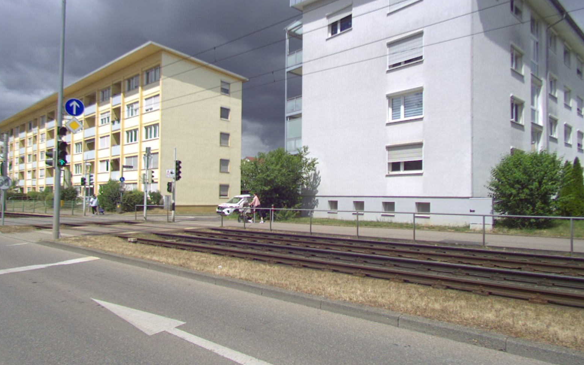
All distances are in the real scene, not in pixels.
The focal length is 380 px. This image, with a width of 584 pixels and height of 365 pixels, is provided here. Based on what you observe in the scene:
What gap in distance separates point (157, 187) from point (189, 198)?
3.37 m

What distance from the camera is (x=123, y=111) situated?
38.0 meters

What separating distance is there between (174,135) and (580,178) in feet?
95.1

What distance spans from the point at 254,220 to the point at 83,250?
11383mm

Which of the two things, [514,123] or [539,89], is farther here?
[539,89]

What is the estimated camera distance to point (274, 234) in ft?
51.0

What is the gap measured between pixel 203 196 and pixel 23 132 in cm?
4679

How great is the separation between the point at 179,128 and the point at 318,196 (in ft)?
57.7

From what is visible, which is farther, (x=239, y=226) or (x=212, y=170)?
(x=212, y=170)

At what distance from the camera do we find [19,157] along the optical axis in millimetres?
61641

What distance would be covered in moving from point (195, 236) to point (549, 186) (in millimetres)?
13247

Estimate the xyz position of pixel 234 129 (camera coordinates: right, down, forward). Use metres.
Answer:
(-6.21, -5.52, 39.71)

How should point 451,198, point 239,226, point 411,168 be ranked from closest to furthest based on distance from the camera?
point 451,198 < point 239,226 < point 411,168

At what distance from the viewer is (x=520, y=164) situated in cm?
1511

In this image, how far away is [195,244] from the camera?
41.5 ft

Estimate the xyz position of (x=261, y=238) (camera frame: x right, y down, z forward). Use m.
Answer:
(-1.08, 1.90, 13.10)

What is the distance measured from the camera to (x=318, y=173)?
23046 millimetres

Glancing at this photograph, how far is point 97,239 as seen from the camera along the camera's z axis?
476 inches

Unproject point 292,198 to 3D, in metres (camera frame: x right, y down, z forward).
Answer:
(0.00, 0.91, 22.29)

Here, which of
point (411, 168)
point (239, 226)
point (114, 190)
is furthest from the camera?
point (114, 190)

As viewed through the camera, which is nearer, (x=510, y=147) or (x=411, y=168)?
(x=510, y=147)

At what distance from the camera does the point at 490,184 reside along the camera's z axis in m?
17.9

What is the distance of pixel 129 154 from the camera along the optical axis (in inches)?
1454
